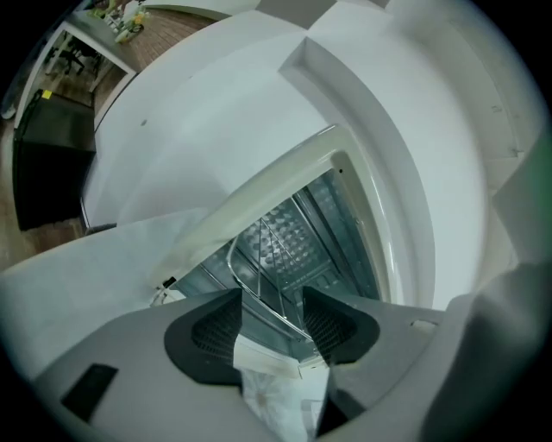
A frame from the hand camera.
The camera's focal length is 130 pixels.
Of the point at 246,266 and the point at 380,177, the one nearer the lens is the point at 246,266.
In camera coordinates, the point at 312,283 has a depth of 15.2 in.
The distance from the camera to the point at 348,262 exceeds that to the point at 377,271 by 2.5 in.
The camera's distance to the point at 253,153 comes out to 18.2 in.
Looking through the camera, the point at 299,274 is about 16.2 in away.
